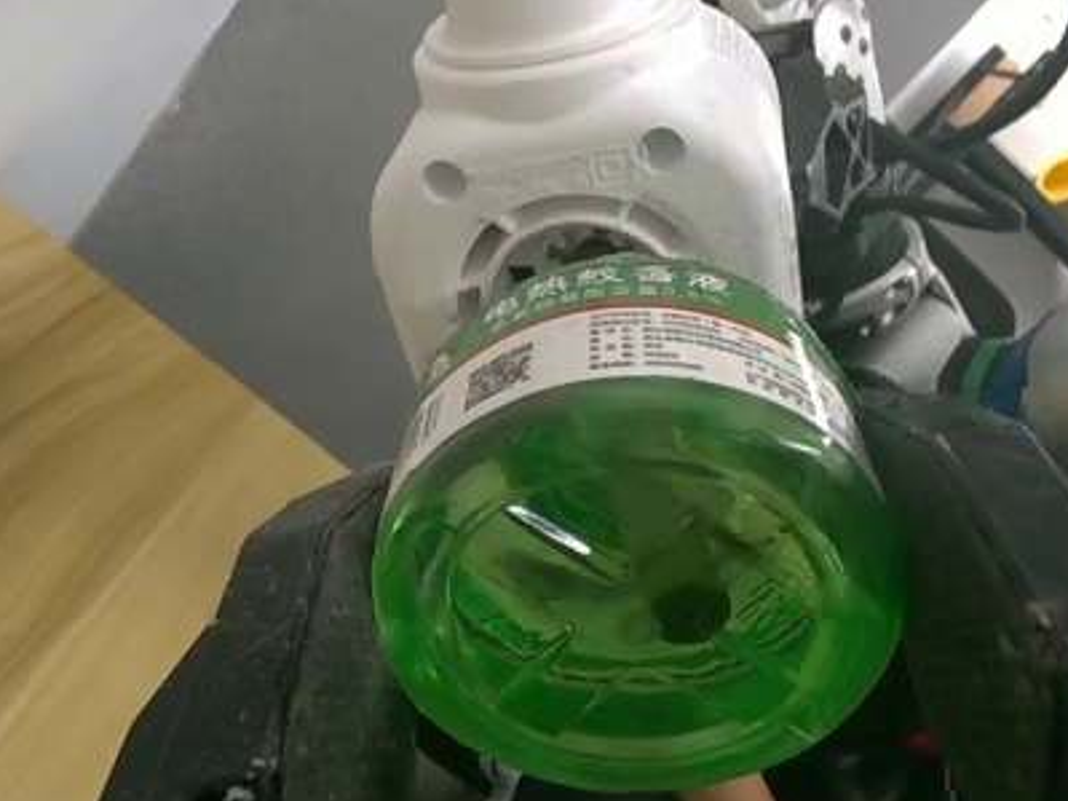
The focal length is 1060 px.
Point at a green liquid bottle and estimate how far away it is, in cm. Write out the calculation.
Position in the image: (635, 579)
Endpoints: (535, 278), (707, 783)
Size in the image = √((707 - 535)² + (783 - 278)²) = 533 px
True size ≈ 4.8 cm
Depth = focal length · true size / size in the image = 1060 · 4.8 / 533 = 9.5 cm
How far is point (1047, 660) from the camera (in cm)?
6.2
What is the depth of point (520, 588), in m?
0.088
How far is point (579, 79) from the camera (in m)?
0.115
